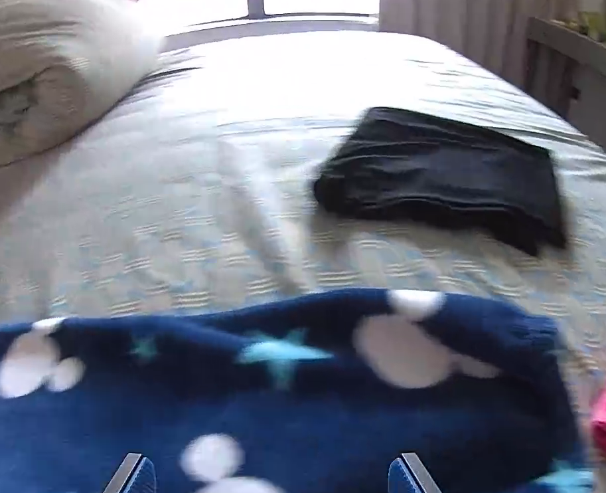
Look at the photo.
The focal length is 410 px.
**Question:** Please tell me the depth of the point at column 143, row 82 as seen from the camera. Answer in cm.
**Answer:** Around 88.4 cm.

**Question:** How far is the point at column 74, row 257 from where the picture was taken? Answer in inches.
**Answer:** Around 15.4 in.

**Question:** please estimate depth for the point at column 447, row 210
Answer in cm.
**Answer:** Around 39.1 cm.

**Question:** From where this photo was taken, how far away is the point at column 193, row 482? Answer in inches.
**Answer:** Around 6.9 in.

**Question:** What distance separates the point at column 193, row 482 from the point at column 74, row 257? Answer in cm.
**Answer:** Around 30.9 cm.

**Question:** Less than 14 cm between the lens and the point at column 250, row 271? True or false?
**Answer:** False.

